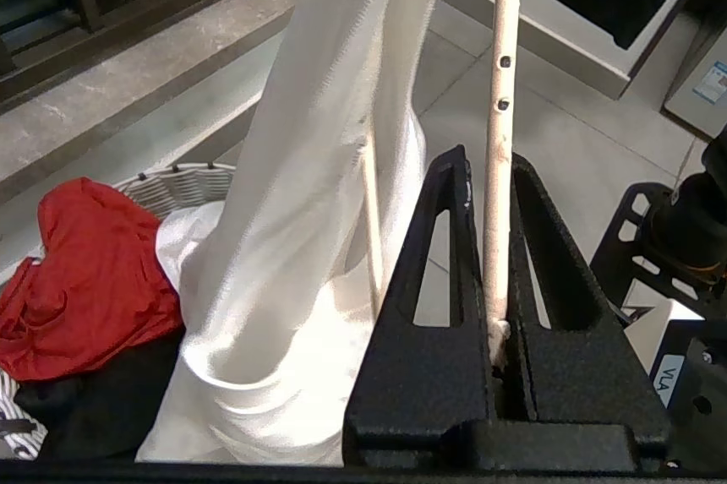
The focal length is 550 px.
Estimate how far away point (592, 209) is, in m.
1.258
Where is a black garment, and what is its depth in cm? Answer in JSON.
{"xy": [97, 406], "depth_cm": 52.0}
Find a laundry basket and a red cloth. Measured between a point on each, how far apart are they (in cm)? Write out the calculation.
Laundry basket: pixel (177, 187), depth ≈ 69.6 cm
Red cloth: pixel (86, 303), depth ≈ 54.4 cm
Offset in the image plane ≈ 11.9 cm
Depth offset = 69.6 - 54.4 = 15.2 cm
Straight-line distance = √(offset in the image plane² + depth offset²) = √(11.9² + 15.2²) = 19.3 cm
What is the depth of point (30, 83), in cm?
74.7
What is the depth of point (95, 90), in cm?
80.1
